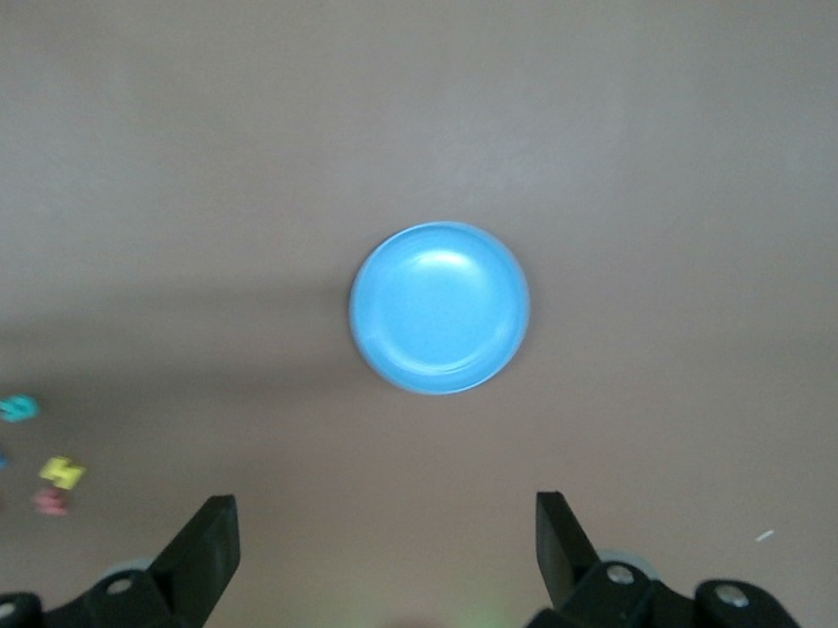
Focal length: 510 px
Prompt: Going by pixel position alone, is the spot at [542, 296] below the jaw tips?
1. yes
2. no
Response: 2.

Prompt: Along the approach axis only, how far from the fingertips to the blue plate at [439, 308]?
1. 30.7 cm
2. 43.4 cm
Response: 2.

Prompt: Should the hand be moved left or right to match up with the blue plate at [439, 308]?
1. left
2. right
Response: 2.

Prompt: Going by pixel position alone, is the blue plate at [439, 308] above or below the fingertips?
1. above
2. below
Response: 1.

